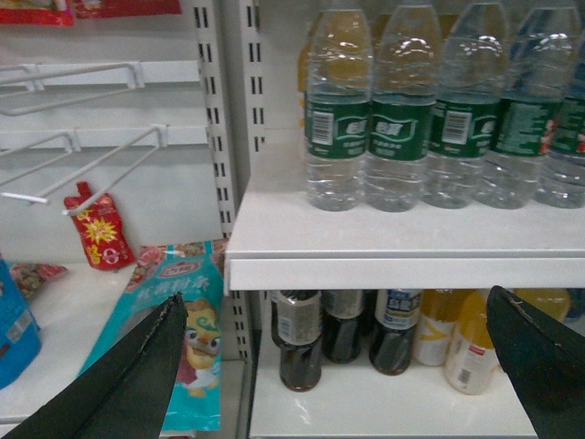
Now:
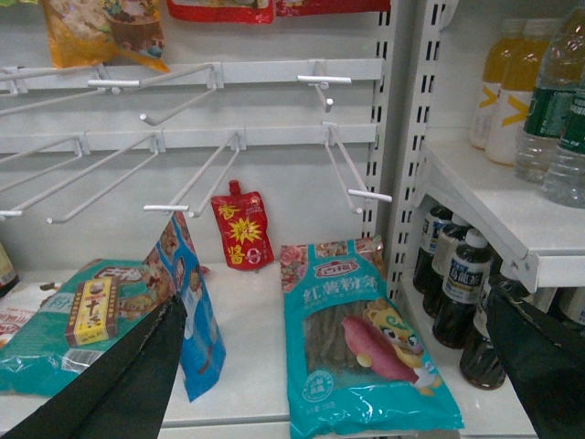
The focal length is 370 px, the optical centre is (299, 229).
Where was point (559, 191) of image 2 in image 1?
[312, 193]
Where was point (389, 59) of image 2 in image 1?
[216, 61]
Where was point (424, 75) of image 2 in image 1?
[252, 77]
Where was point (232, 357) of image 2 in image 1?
[44, 356]
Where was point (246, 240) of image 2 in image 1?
[101, 240]
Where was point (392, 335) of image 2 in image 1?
[193, 336]
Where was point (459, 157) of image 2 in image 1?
[278, 159]
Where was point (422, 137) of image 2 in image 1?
[262, 138]
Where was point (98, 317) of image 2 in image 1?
out of view
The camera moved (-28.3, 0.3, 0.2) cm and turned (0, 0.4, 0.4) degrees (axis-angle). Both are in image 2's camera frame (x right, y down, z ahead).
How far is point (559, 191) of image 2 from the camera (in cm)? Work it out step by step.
Match in image 1: (312, 193)
Lens distortion: small
Corrected for the turn = (312, 193) rotated by (0, -0.4, -0.4) degrees = (309, 193)
Parallax in x = 309 - 559 = -250 px
Pixels from centre = 309 - 299 = 10 px
Depth = (focal length · move right - pixels from centre · move ahead) / parallax = (370 · (-28.3) - 10 · 0.2) / (-250) = (-10471 - 2) / (-250) = -10473 / (-250) = 41.9 cm
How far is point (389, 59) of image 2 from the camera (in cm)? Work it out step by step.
Match in image 1: (216, 61)
Lens distortion: small
Corrected for the turn = (216, 61) rotated by (0, -0.4, -0.4) degrees = (212, 61)
Parallax in x = 212 - 389 = -177 px
Pixels from centre = 212 - 299 = -87 px
Depth = (focal length · move right - pixels from centre · move ahead) / parallax = (370 · (-28.3) - (-87) · 0.2) / (-177) = (-10471 - (-17.4)) / (-177) = -10453.6 / (-177) = 59.1 cm
